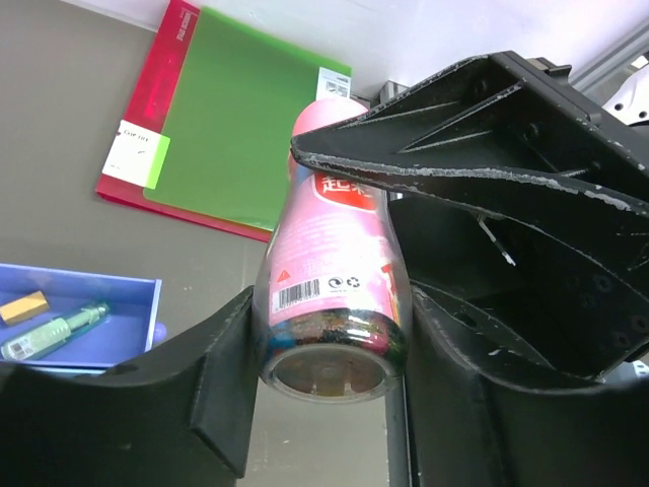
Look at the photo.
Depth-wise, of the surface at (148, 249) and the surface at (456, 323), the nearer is the surface at (456, 323).
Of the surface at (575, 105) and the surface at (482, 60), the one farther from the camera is the surface at (482, 60).
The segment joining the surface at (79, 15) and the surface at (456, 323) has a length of 593 millimetres.
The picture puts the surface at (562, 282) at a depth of 141 millimetres.
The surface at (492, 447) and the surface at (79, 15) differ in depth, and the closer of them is the surface at (492, 447).
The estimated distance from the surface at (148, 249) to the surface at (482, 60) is 379 millimetres.
